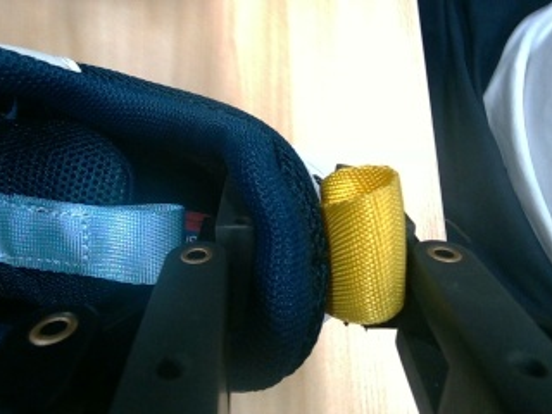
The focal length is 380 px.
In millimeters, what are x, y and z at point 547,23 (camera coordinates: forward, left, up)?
(260, -189, 128)

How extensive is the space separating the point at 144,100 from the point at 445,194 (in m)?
0.238

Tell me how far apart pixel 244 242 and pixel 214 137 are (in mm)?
32

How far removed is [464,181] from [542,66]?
0.090m

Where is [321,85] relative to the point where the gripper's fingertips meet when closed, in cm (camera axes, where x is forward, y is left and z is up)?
(13.4, -2.1, 8.2)

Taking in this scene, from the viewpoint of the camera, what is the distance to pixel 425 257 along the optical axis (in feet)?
0.262

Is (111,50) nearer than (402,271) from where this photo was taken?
No

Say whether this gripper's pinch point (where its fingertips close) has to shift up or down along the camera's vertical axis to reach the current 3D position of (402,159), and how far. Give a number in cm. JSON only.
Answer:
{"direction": "up", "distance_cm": 3.1}

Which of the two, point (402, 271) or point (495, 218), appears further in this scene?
point (495, 218)

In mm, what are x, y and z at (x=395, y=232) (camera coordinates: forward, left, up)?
(84, -27, -6)

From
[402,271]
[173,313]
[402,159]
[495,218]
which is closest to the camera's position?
[173,313]

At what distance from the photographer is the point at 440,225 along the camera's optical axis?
223 millimetres

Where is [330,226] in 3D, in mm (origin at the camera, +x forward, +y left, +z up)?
(90, -13, -5)

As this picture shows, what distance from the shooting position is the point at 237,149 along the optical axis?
9.7 cm

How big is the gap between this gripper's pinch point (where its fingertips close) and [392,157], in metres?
0.140

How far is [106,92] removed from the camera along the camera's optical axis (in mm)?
100

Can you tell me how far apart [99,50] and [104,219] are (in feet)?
0.711

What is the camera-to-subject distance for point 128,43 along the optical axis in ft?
0.873

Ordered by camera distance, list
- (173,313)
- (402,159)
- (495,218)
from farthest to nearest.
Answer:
(495,218), (402,159), (173,313)

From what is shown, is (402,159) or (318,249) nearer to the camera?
(318,249)

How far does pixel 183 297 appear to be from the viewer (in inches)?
2.64

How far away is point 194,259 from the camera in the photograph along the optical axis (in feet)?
0.268

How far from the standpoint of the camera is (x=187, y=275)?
0.073m

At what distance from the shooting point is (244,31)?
259 millimetres

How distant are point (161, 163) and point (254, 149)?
4.0 cm

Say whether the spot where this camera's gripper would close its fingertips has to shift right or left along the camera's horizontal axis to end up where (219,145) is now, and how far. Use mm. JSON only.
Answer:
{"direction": "left", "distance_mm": 24}

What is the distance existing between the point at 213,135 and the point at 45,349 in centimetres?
6.4
